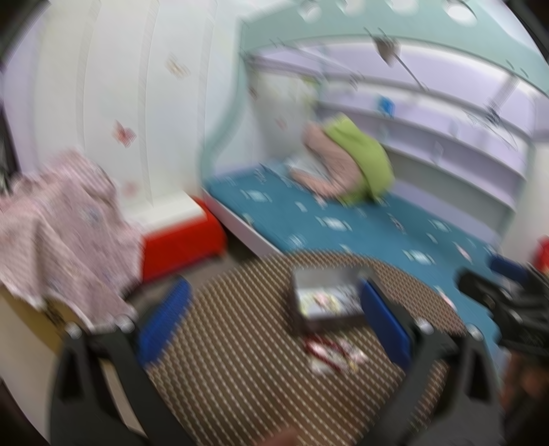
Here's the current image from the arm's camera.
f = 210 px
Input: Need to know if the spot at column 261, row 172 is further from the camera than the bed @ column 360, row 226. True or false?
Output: True.
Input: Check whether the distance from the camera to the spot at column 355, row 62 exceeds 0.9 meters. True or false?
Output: True.
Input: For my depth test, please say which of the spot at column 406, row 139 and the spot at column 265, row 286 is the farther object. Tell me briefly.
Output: The spot at column 406, row 139, I'd say.
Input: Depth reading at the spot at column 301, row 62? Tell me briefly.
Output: Roughly 1.38 meters.
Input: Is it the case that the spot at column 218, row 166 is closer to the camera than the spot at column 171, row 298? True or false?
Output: False.
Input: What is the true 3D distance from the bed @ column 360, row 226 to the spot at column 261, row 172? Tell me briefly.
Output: roughly 0.90 meters
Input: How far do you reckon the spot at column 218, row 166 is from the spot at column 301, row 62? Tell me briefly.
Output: About 1.12 meters, straight-line.
